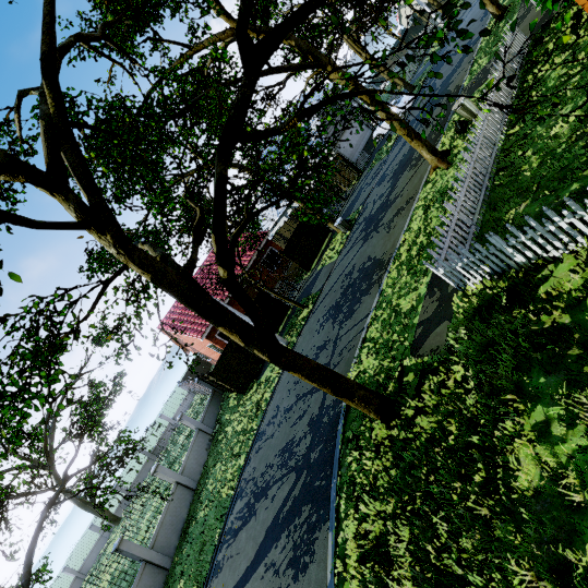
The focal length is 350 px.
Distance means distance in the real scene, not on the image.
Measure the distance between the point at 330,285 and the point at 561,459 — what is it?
1481 centimetres

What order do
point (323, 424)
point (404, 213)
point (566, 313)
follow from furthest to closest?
point (404, 213)
point (323, 424)
point (566, 313)

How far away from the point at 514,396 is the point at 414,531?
103 inches

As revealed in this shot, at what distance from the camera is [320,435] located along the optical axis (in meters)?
10.6

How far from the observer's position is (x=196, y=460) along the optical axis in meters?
20.5

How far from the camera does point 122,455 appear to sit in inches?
1440

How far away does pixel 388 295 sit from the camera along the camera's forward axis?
38.1 ft

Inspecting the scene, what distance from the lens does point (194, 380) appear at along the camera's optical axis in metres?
27.0

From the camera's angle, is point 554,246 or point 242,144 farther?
point 242,144

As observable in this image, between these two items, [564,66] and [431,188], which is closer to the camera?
[564,66]

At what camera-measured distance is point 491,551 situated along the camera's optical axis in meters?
4.55

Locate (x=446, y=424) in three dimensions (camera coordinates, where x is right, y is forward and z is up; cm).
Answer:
(272, 617, -231)

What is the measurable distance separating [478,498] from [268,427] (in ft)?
35.3

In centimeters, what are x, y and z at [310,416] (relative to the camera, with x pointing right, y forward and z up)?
(58, 1191, -410)

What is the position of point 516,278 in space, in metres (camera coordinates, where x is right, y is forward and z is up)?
(4.31, 6.56, 0.30)

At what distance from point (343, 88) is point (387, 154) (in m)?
20.0

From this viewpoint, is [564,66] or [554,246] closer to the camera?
[554,246]

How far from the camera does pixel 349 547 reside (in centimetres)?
688

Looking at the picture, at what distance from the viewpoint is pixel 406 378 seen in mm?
8235

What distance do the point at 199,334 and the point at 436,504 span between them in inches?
875

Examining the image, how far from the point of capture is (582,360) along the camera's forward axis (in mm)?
4674

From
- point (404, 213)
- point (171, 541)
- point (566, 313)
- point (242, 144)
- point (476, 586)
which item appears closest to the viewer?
point (476, 586)

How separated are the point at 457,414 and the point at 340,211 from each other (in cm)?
2243
